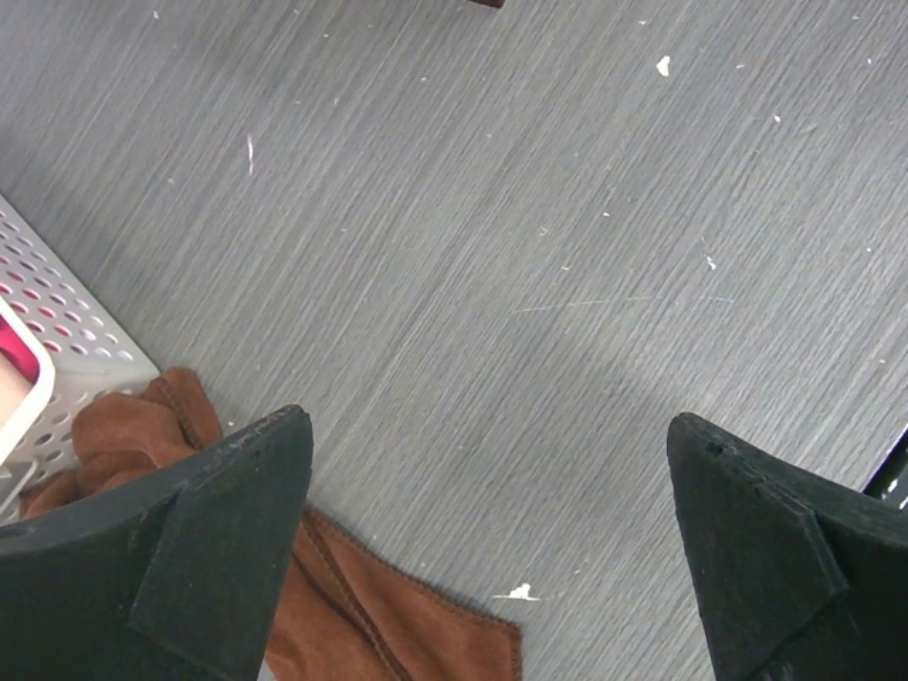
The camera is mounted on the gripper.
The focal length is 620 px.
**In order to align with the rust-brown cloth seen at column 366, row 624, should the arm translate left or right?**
Left, no doubt.

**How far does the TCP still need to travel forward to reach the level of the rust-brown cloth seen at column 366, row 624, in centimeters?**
Around 0.6 centimeters to go.

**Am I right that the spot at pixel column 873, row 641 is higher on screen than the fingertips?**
No.

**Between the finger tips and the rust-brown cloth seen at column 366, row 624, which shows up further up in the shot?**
The finger tips are further up in the shot.

